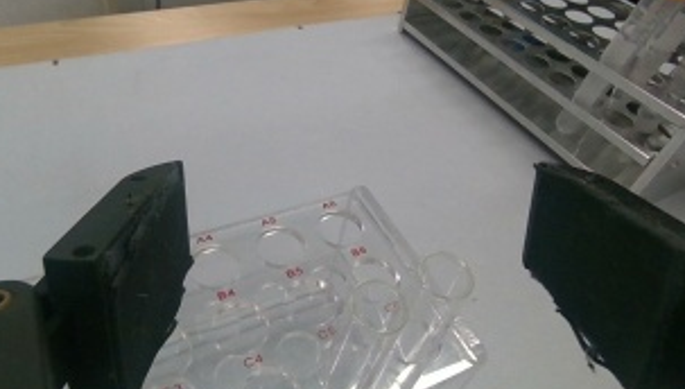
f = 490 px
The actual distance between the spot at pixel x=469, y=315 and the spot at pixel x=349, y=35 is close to 27.6cm.
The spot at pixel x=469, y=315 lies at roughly 25.0cm from the camera.
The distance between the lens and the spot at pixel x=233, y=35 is 43.9cm.
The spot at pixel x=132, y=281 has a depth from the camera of 6.9cm.
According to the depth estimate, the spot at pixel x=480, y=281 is 26.5cm from the camera.
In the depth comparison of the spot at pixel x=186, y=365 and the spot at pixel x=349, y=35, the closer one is the spot at pixel x=186, y=365.
